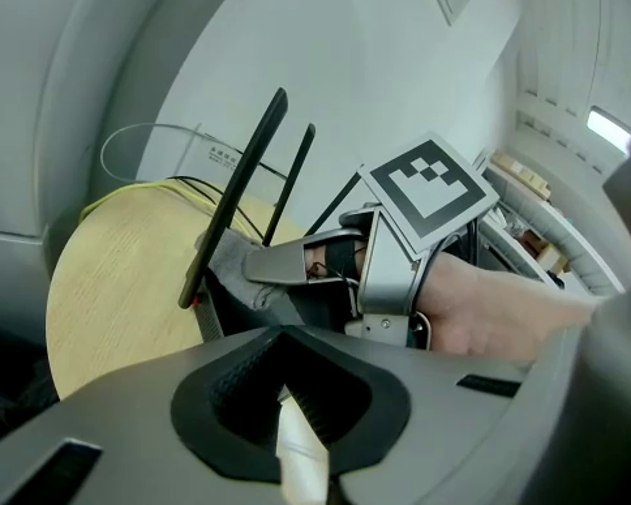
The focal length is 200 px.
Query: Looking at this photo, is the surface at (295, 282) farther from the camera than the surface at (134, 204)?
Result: no
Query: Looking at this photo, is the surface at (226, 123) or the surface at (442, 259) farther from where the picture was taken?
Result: It would be the surface at (226, 123).
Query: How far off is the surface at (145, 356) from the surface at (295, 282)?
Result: I'd say 14.7 centimetres.
